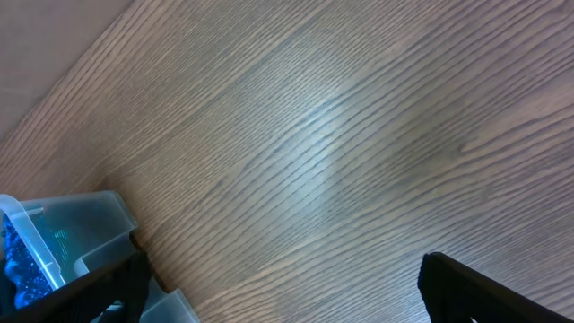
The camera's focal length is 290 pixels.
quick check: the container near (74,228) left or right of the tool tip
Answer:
Left.
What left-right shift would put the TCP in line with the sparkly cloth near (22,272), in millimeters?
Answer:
Left by 275 millimetres.
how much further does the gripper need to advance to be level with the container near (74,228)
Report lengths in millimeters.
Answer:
About 193 millimetres.
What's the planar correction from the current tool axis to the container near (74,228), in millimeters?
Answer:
Left by 240 millimetres / down by 135 millimetres.
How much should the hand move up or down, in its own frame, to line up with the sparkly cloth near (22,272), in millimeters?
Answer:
Down by 161 millimetres.
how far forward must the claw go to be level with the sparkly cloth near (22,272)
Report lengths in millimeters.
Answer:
About 153 millimetres.
